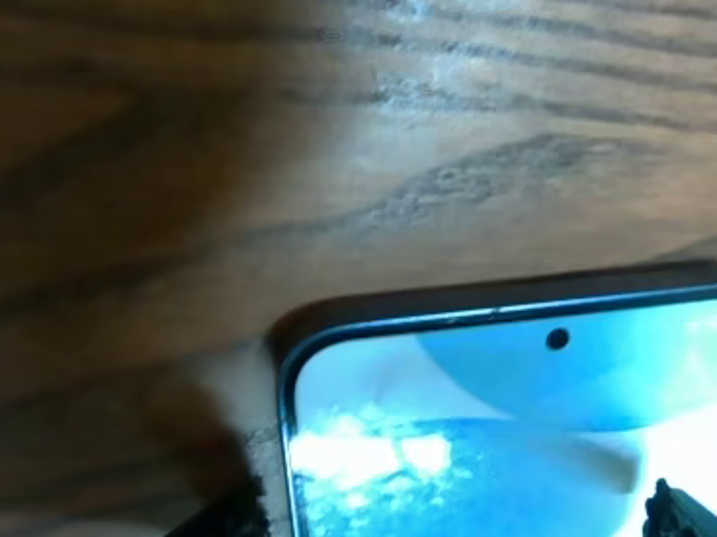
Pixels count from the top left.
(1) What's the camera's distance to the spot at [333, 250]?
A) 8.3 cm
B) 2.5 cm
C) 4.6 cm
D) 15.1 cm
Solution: A)
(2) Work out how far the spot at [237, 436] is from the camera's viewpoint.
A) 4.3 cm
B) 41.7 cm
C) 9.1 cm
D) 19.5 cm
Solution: C)
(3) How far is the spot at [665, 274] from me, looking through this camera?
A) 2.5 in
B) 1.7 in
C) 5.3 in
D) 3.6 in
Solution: D)
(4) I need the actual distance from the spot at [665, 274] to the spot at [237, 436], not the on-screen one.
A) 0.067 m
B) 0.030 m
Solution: A)
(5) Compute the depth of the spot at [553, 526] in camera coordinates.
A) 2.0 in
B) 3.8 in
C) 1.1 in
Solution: B)
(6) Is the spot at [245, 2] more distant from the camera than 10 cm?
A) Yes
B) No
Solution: B)
